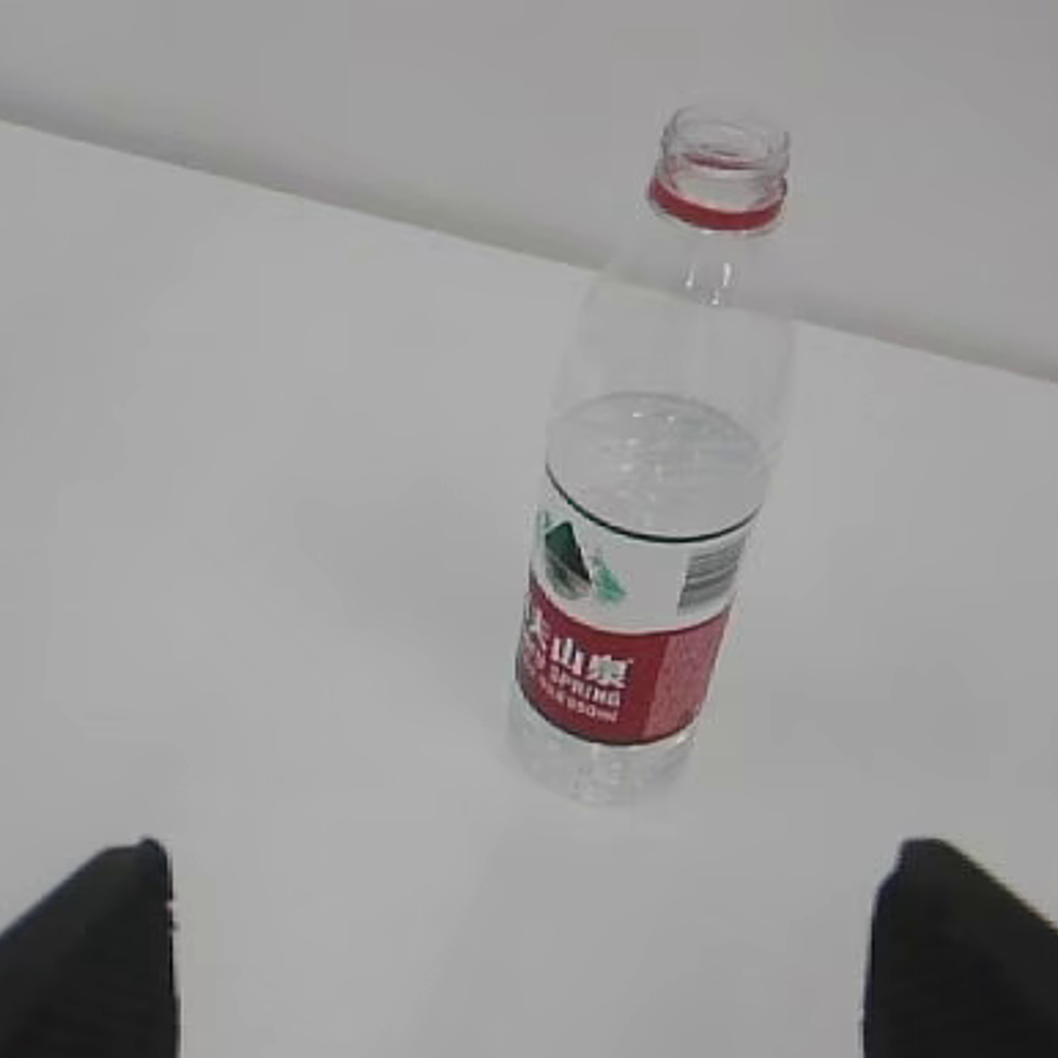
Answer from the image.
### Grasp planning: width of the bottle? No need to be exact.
6 cm

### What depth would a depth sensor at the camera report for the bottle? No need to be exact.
33 cm

